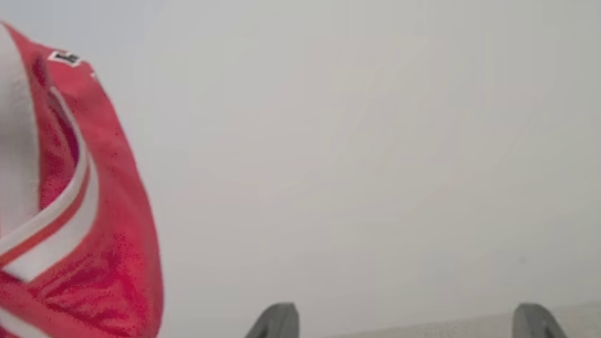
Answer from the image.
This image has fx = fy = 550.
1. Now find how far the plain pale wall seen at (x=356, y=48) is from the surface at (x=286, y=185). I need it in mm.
155 mm
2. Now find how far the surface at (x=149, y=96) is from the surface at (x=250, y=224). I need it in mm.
158 mm
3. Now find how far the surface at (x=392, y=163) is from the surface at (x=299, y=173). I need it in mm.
95 mm
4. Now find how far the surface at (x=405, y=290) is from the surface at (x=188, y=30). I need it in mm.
338 mm
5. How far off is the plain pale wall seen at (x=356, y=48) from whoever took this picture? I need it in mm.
520 mm
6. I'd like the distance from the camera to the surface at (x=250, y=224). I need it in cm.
59.2 cm
